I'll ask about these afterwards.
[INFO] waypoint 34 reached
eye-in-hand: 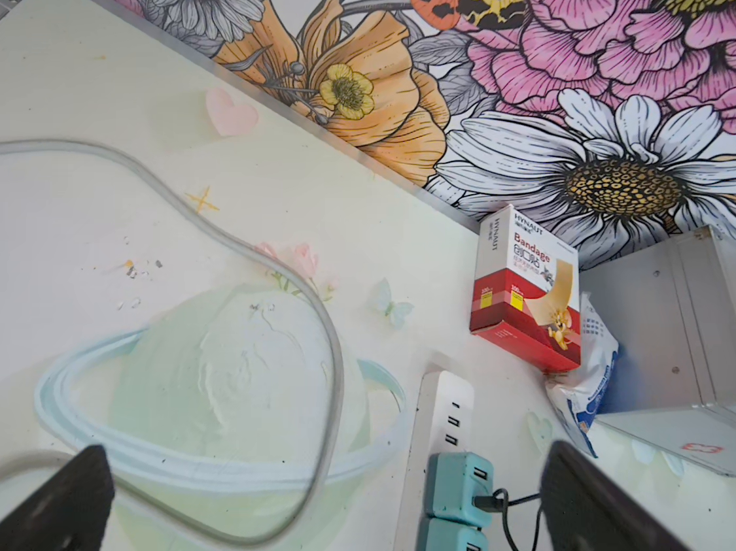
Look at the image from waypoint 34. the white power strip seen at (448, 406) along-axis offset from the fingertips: 8.4 in
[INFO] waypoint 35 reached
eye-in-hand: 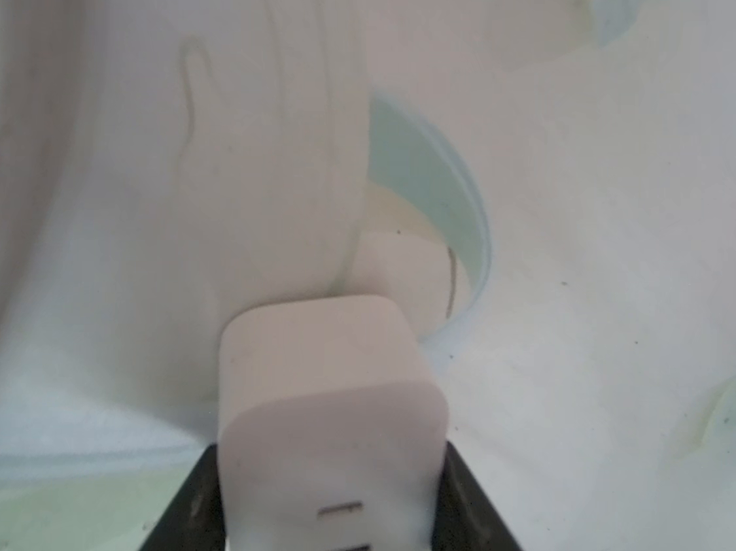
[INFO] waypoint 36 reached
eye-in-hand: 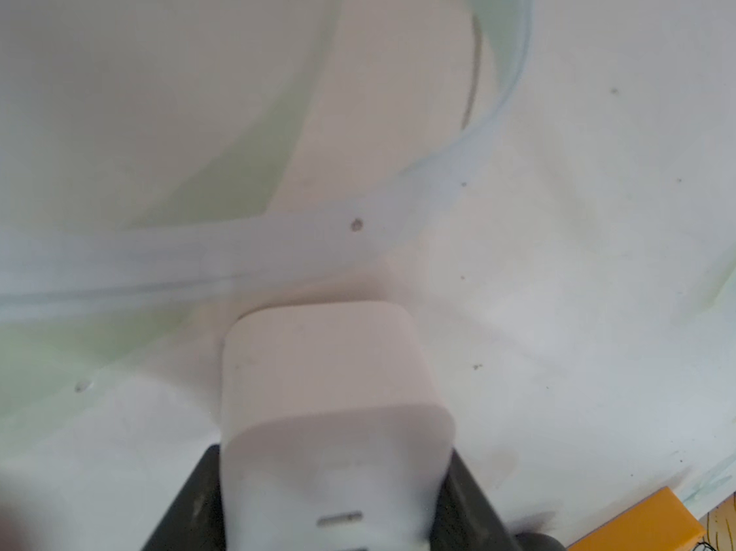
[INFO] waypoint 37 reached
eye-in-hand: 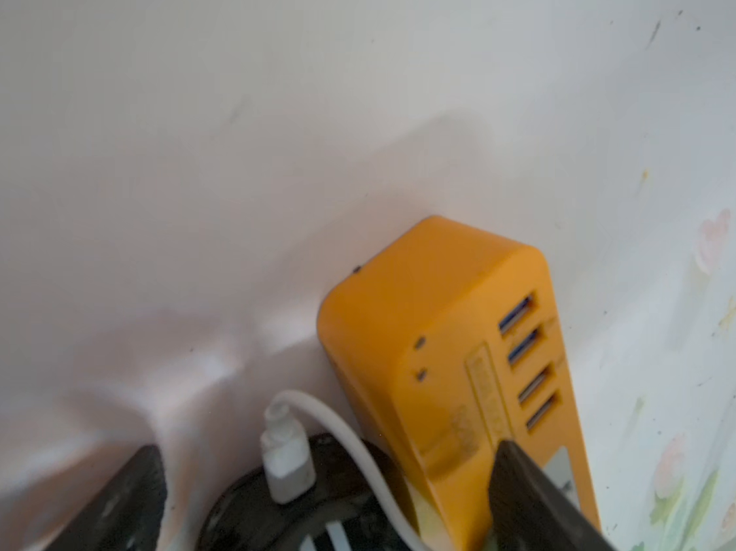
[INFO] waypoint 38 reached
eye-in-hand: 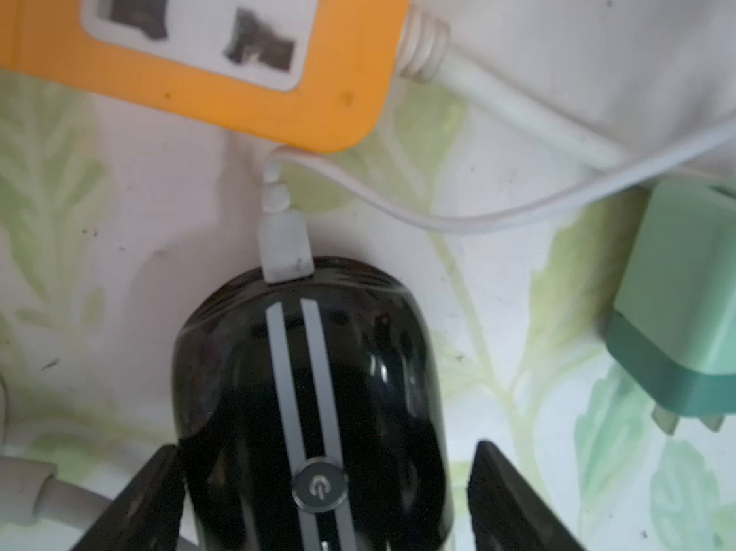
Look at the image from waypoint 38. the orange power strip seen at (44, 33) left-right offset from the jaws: left by 1.7 in
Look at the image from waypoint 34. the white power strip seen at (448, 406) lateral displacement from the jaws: right by 4.0 in
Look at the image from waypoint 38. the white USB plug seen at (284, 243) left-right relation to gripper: left
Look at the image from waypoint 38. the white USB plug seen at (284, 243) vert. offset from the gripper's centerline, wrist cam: up by 1.7 in
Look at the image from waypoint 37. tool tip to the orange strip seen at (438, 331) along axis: 0.5 in
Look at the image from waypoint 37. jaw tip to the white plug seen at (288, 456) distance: 0.4 in
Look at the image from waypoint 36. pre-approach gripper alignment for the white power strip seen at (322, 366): left by 0.1 in, up by 1.3 in
